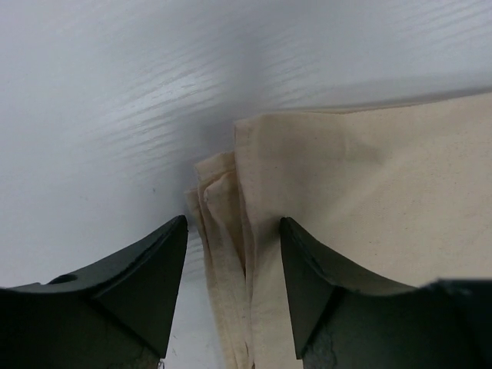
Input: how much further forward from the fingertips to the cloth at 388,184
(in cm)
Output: 1.1
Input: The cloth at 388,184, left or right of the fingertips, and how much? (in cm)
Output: right 7.3
